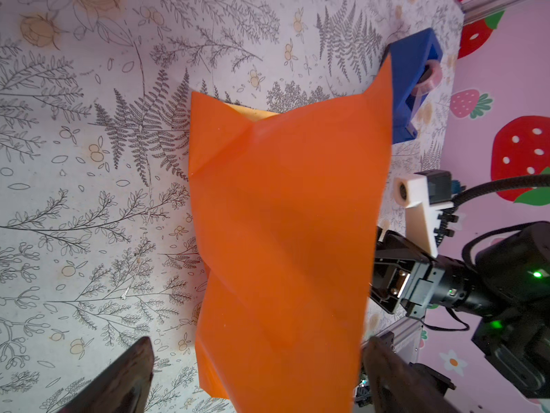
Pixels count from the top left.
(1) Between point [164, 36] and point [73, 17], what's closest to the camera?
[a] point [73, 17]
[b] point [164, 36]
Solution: a
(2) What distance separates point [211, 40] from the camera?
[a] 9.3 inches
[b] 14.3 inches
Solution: a
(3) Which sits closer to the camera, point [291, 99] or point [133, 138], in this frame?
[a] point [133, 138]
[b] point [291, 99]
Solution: a
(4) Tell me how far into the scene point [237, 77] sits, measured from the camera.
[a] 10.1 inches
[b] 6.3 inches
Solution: a
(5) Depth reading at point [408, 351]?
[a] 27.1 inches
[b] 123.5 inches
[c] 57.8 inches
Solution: a
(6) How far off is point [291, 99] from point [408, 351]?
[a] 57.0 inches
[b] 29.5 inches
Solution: b
